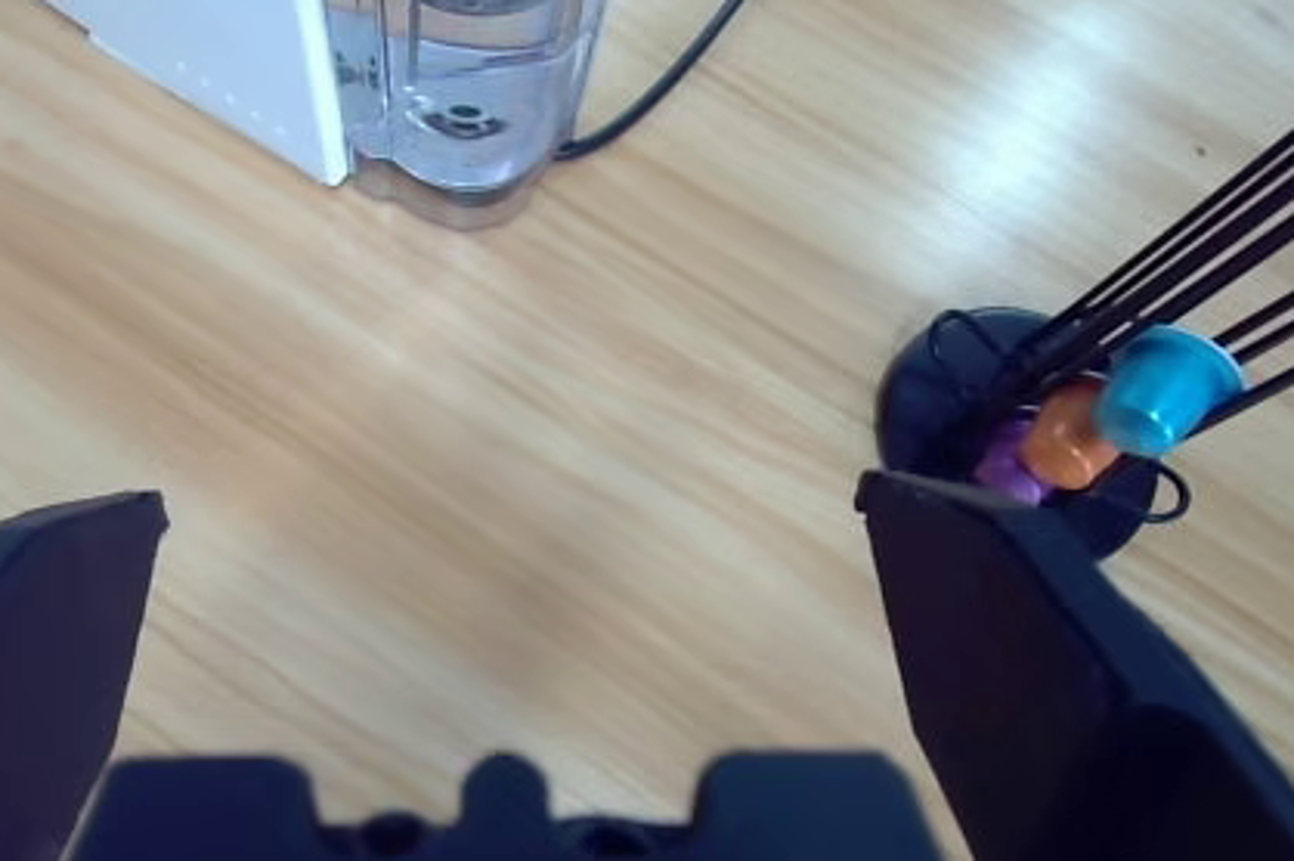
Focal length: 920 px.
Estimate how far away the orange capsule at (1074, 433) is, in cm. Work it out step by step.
Real size ≈ 2.8 cm
Edges: (1045, 400), (1104, 467)
Size in the image = √((1104 − 1045)² + (467 − 400)²) = 89 px
Distance = focal length × real size ÷ size in the image = 920 × 2.8 ÷ 89 = 28.9 cm
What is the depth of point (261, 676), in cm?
32.1
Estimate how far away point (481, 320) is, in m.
0.36
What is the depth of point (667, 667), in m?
0.33
